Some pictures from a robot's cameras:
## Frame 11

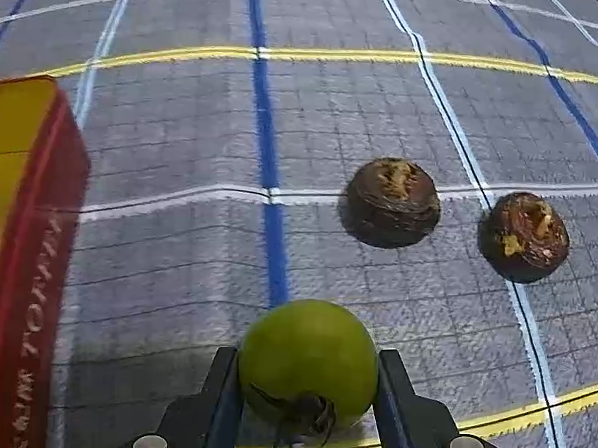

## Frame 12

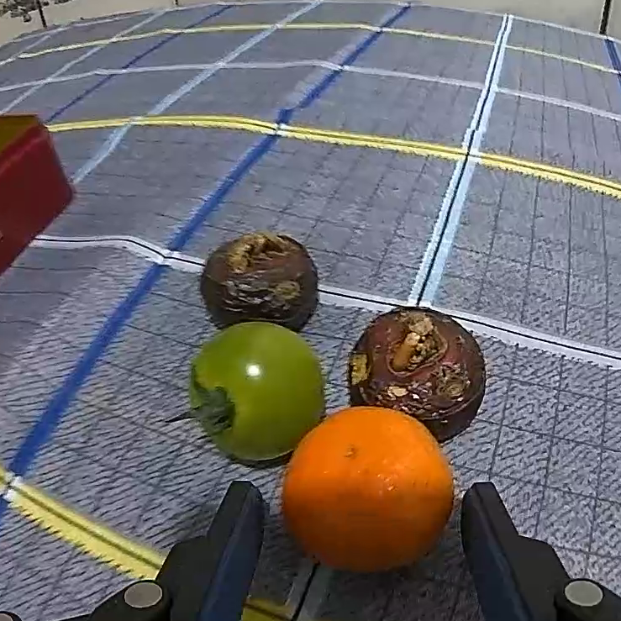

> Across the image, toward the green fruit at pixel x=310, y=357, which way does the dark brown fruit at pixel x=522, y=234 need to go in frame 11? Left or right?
left
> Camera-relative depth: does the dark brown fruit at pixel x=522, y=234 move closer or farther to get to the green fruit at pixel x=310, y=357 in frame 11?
closer
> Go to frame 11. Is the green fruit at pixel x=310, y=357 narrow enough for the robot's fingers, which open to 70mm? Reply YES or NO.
YES
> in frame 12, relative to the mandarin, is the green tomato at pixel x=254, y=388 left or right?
left
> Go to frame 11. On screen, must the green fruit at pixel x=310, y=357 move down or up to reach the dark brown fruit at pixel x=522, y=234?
up
